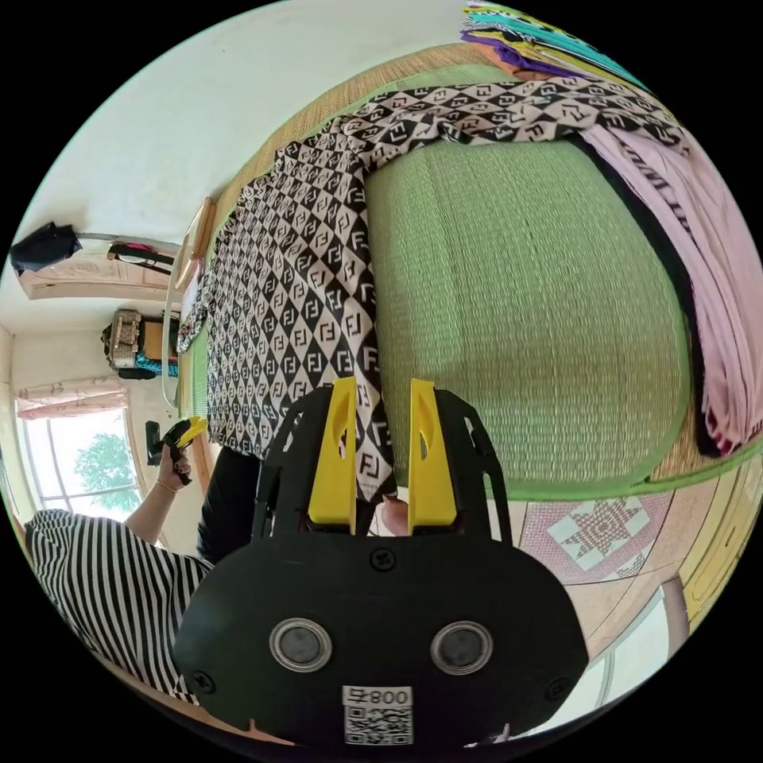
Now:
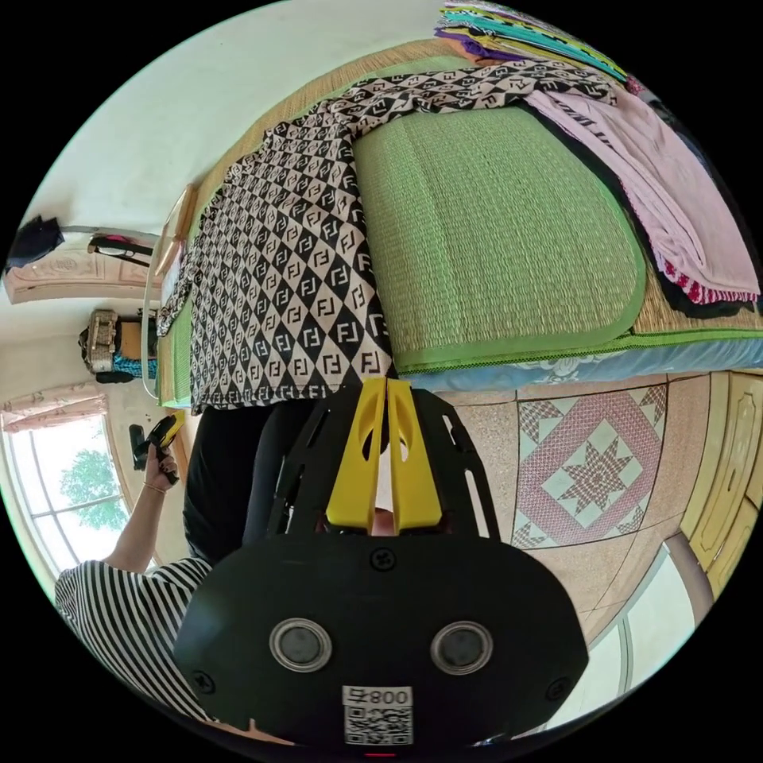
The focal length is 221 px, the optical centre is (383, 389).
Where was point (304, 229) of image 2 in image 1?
[310, 289]
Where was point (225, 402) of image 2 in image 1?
[239, 449]
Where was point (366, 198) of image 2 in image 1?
[377, 266]
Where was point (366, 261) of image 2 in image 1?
[373, 356]
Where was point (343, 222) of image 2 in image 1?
[349, 295]
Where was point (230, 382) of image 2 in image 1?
[243, 432]
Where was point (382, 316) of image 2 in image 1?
[386, 423]
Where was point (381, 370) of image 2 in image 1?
[382, 479]
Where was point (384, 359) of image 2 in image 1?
[385, 470]
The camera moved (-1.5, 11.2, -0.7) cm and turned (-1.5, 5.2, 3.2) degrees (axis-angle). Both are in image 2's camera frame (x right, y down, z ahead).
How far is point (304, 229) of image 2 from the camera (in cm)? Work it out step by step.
In image 1: (310, 289)
Lens distortion: too large to triangulate
Depth ≈ 29.4 cm
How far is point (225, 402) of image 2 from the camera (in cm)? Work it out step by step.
In image 1: (239, 449)
Lens distortion: too large to triangulate
Depth ≈ 41.2 cm
